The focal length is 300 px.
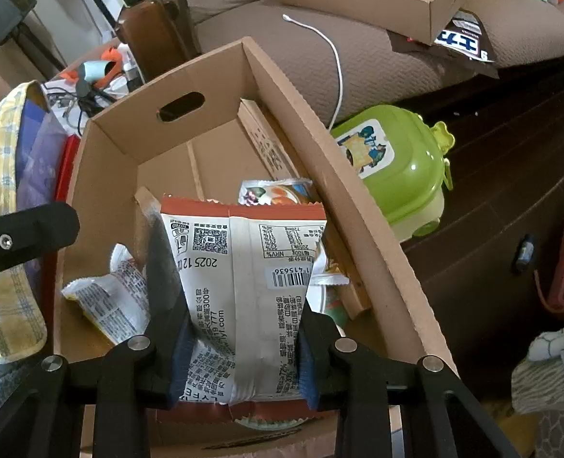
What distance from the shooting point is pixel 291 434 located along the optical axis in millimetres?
155

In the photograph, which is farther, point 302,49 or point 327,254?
point 302,49

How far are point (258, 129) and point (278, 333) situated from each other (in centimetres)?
28.2

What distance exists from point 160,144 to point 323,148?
28.7 centimetres

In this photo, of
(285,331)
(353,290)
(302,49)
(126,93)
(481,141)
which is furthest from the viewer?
(481,141)

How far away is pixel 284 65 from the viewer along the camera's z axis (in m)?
0.426

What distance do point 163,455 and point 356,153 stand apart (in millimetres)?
442

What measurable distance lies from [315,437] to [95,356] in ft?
0.602

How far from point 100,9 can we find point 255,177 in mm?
907

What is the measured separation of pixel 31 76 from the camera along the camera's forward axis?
60.2cm

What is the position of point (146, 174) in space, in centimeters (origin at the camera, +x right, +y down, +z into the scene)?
(-19.2, -7.7, 38.6)

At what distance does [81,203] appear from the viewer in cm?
24.8

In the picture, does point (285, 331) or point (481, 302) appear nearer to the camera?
point (285, 331)

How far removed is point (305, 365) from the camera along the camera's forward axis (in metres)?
0.084

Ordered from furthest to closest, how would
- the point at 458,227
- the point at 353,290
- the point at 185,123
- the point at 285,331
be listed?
the point at 458,227 → the point at 185,123 → the point at 353,290 → the point at 285,331

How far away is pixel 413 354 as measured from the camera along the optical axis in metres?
0.141

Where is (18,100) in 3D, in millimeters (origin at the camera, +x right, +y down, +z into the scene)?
(-344, -168, 246)

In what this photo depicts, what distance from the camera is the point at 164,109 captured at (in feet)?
1.159

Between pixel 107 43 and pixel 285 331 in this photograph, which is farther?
pixel 107 43

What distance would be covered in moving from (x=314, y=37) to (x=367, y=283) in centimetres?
43.1

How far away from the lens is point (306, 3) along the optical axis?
1.556 feet

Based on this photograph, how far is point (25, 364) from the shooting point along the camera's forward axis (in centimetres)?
14.4

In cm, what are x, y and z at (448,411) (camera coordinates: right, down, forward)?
(4.6, 4.8, 5.8)
